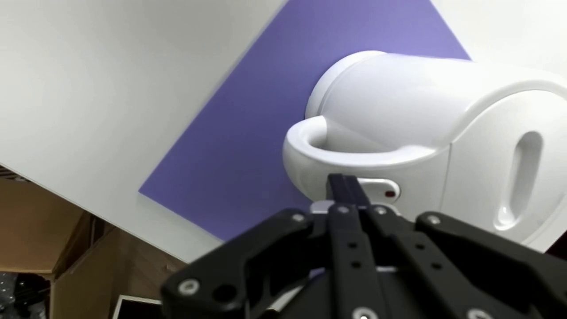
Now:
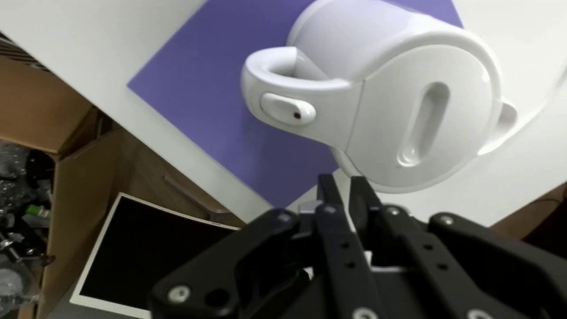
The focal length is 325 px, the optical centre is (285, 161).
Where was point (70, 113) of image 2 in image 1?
[61, 226]
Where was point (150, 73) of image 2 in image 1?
[165, 172]
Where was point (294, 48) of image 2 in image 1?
[322, 118]
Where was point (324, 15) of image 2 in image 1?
[353, 81]
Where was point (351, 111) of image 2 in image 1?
[440, 182]
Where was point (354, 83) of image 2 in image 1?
[440, 149]
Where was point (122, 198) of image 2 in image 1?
[123, 302]
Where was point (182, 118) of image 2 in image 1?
[204, 213]
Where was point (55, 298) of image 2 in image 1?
out of view
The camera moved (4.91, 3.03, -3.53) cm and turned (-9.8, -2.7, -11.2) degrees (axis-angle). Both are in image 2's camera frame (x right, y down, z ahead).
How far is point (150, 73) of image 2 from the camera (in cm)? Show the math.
Match in image 1: (165, 172)
Lens distortion: small
With the camera's turn undone = (165, 172) rotated by (9.8, 2.7, 11.2) degrees = (186, 95)
Disparity in x = 186 - 150 = 36 px
Pixels from centre = 186 - 285 = -99 px
Depth = (focal length × move right - pixels from centre × move ahead) / disparity = (325 × 4.91 - (-99) × (-3.53)) / 36 = (1595.75 - 349.47) / 36 = 1246.28 / 36 = 34.6 cm
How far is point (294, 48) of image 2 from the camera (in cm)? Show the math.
Match in image 1: (322, 118)
Lens distortion: small
With the camera's turn undone = (322, 118) rotated by (9.8, 2.7, 11.2) degrees = (353, 69)
Disparity in x = 353 - 294 = 59 px
Pixels from centre = 353 - 285 = 68 px
Depth = (focal length × move right - pixels from centre × move ahead) / disparity = (325 × 4.91 - 68 × (-3.53)) / 59 = (1595.75 - (-240.04)) / 59 = 1835.79 / 59 = 31.1 cm
